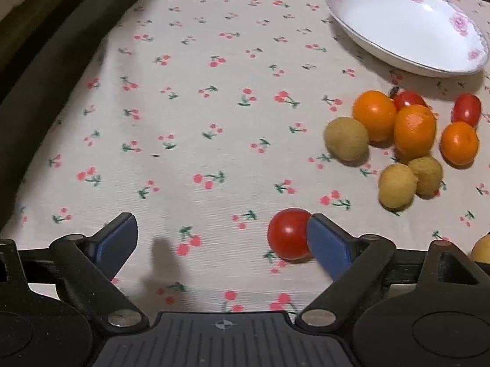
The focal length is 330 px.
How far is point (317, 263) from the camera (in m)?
0.17
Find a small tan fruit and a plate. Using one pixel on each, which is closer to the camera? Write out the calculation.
Small tan fruit: pixel (345, 136), depth ≈ 20.2 cm
Plate: pixel (396, 19), depth ≈ 31.6 cm
Comparison: 20.2 < 31.6
Closer: small tan fruit
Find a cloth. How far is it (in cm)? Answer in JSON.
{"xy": [196, 116], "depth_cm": 24.1}
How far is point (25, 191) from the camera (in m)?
0.20
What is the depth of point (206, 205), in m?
0.20
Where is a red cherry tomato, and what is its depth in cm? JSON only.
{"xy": [286, 233], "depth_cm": 15.9}
